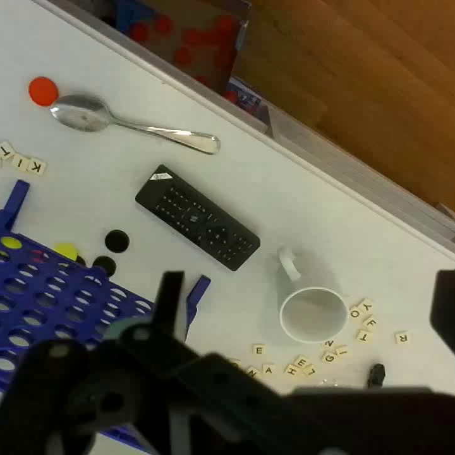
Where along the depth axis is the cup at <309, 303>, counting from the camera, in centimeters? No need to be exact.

Approximately 59 cm.

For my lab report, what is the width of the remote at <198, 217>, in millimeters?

Just about 59 mm.

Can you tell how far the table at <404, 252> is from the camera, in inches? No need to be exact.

Roughly 24 in.

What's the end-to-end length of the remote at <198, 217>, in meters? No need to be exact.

My estimate is 0.16 m.

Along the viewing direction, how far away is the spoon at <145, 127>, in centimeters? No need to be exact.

Maybe 54 cm.

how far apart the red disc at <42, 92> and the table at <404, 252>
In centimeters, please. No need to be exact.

That's roughly 49 cm.

